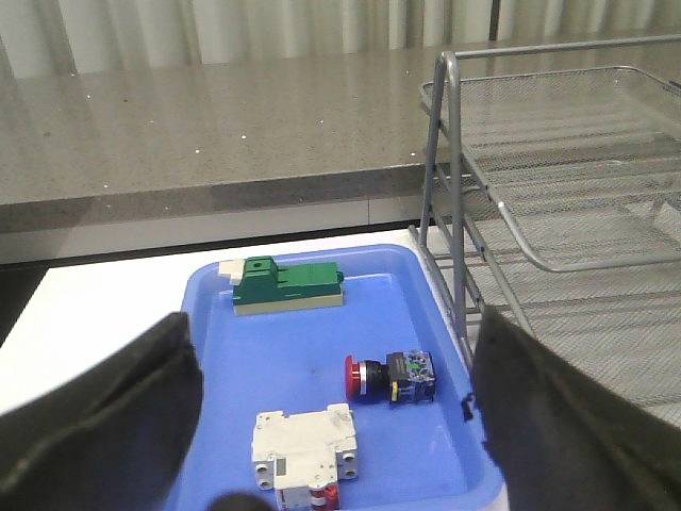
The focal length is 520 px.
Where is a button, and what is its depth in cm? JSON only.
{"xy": [391, 377], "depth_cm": 44.2}
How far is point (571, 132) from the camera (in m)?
0.554
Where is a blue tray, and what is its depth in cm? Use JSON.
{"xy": [310, 352], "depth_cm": 51.1}
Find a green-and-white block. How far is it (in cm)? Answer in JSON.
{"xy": [288, 285], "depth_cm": 55.2}
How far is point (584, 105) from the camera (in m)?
0.606
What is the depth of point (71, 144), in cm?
77.3
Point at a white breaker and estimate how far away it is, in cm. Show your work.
Location: (310, 452)
Edge pixels: (253, 463), (357, 450)
Span in pixels = sqrt((357 - 253)**2 + (463 - 450)**2) = 105 px
True span ~ 7.4 cm
Depth = focal length * true span / span in pixels = 520 * 7.4 / 105 = 36.6 cm
